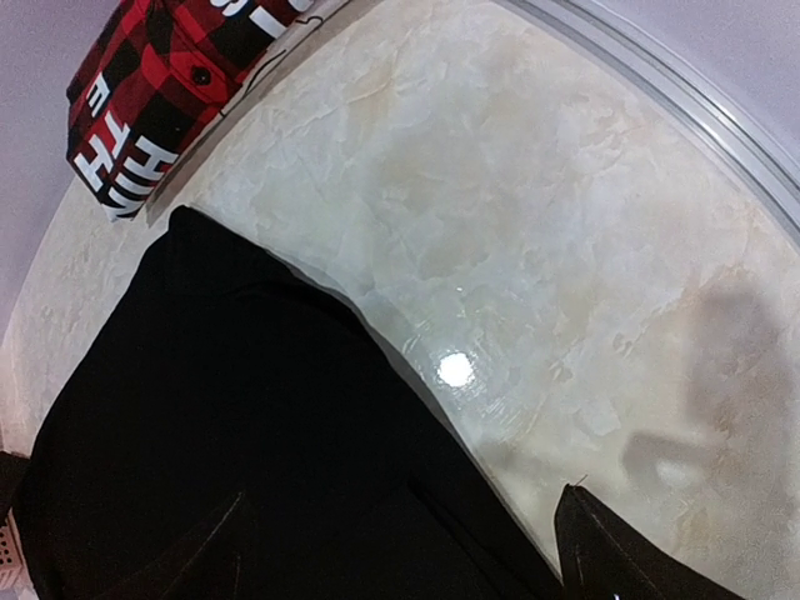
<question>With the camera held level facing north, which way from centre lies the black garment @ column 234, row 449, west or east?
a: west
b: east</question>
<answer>a</answer>
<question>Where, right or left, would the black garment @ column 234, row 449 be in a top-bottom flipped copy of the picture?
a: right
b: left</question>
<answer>b</answer>
